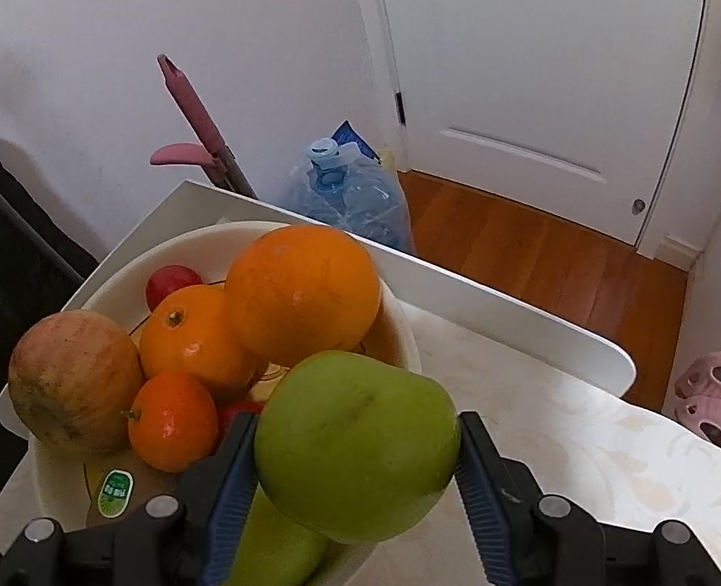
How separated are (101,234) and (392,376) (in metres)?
0.710

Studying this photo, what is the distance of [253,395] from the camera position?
0.596 ft

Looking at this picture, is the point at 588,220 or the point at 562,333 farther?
the point at 588,220

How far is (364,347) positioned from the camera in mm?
178

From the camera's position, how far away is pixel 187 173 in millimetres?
749

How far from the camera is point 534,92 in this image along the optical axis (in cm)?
90.1

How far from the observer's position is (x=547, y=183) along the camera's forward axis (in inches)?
43.17

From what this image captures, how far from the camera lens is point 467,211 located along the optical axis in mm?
1230

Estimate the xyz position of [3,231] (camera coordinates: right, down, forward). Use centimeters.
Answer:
(-40.0, -7.5, 36.1)

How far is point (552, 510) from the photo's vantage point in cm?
7.1

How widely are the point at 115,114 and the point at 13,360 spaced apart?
0.592m

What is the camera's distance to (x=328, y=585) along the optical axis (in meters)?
0.116

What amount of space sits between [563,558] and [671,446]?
0.129m

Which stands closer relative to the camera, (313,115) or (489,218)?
(313,115)

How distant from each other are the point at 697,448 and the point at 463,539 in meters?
0.112

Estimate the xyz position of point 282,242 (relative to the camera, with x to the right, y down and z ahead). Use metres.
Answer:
(-0.028, -0.018, 0.155)

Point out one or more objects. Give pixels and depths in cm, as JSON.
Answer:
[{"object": "green pear", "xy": [354, 443], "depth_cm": 8.7}]

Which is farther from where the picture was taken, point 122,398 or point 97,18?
point 97,18
